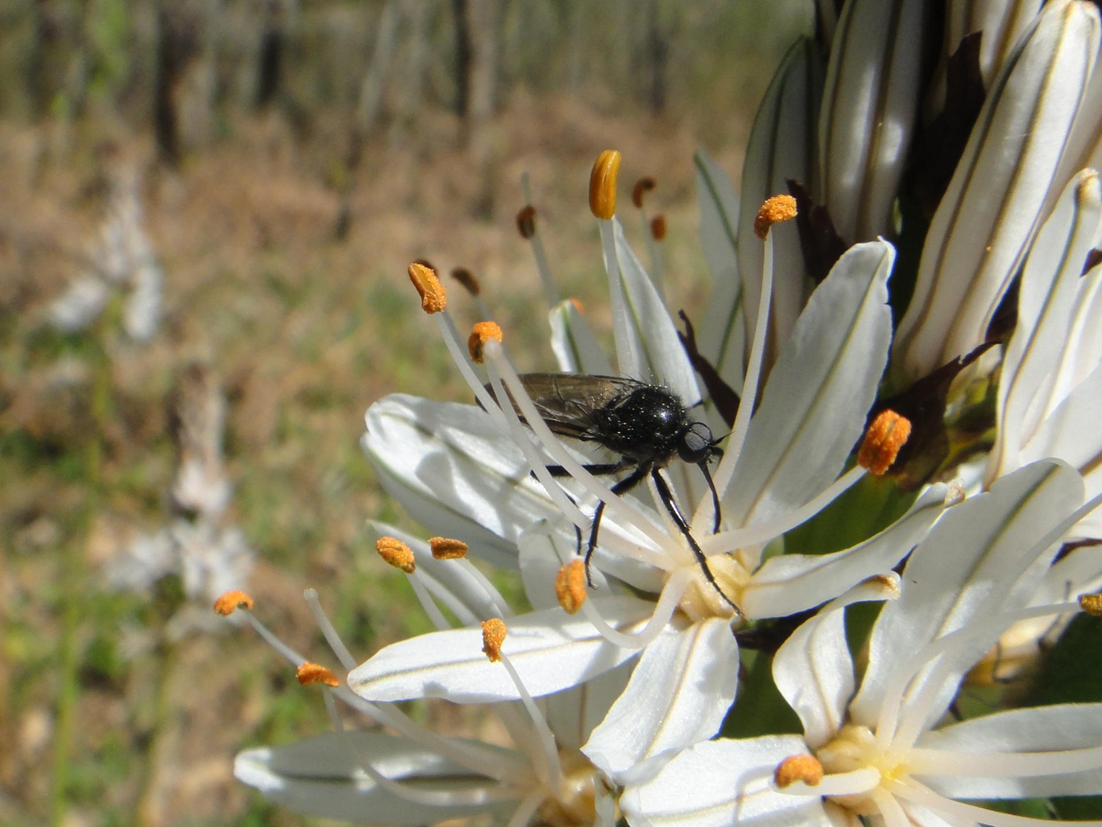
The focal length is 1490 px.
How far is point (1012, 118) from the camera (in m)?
0.050
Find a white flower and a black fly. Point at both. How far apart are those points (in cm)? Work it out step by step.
White flower: pixel (640, 534), depth ≈ 5.8 cm
Black fly: pixel (628, 438), depth ≈ 5.8 cm
Difference across the image ≈ 0.4 cm
Depth difference = 5.8 - 5.8 = 0.0 cm
Straight-line distance = √(difference across the image² + depth difference²) = √(0.4² + 0.0²) = 0.4 cm
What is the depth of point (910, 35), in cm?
5.2
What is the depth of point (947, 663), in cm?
5.1
